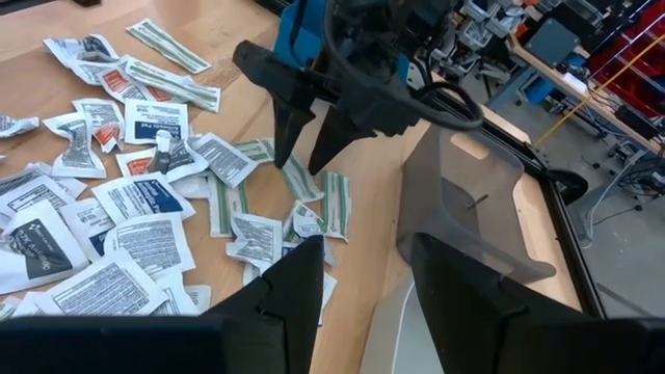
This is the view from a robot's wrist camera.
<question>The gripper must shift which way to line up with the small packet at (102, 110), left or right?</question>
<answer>left</answer>
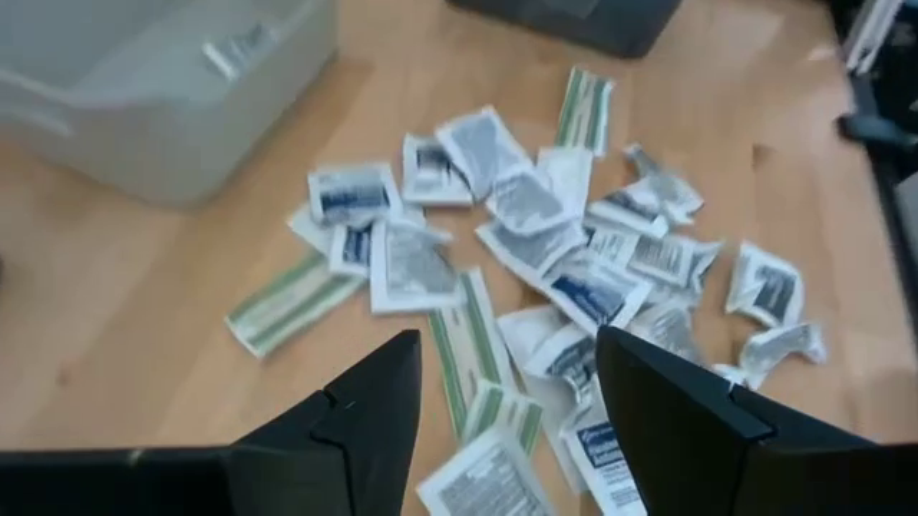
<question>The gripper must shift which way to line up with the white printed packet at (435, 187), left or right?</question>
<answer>left</answer>
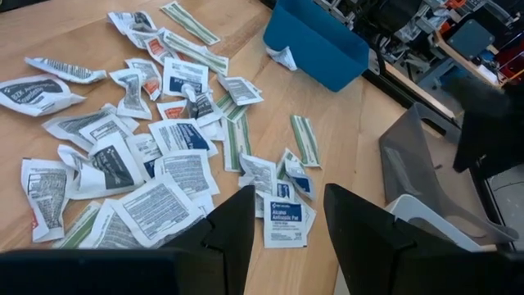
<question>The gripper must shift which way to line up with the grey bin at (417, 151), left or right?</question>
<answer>right</answer>
